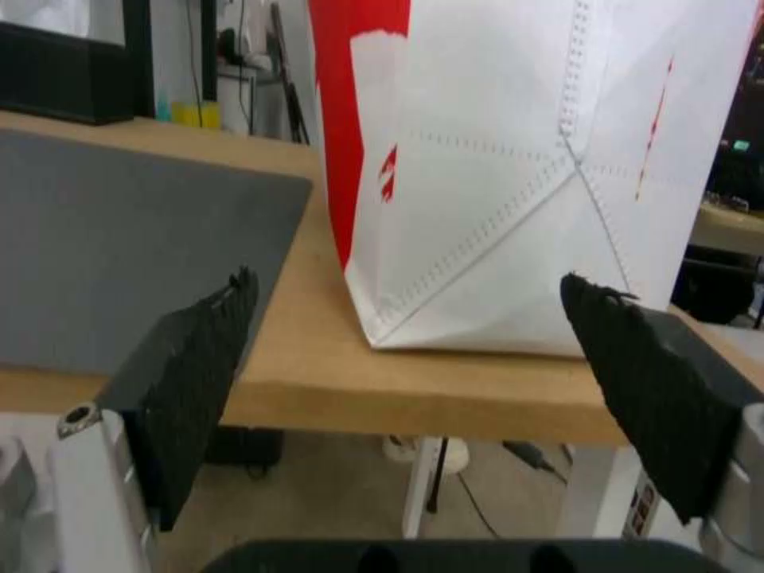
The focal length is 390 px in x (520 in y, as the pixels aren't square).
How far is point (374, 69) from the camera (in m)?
0.20
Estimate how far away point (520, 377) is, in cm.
22.0
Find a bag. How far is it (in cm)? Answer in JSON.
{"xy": [494, 200], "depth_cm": 20.8}
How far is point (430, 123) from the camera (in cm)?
20.0
